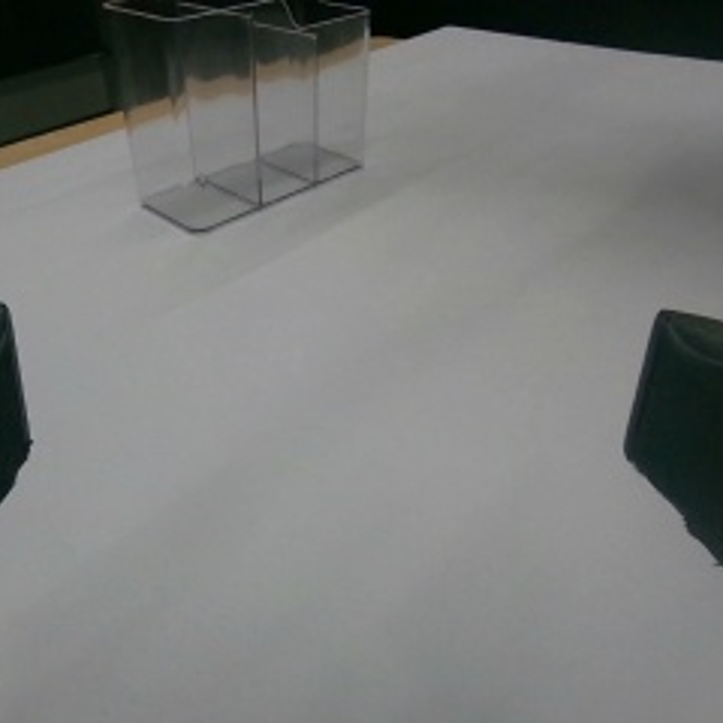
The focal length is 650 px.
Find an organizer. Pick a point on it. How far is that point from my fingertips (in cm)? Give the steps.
Where the fingertips would meet: at (339, 398), depth ~ 11.2 cm
Organizer: at (242, 73), depth ~ 31.1 cm
Ahead = object depth - fingertip depth = 31.1 - 11.2 = 19.9 cm
Right of the fingertips ~ -2.7 cm
Down from the fingertips ~ -14.4 cm
Straight-line distance = sqrt(ahead**2 + right**2 + down**2) = sqrt(19.9**2 + (-2.7)**2 + (-14.4)**2) = 24.7 cm
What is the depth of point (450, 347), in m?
0.252
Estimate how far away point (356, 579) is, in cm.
17.3
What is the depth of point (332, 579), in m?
0.173
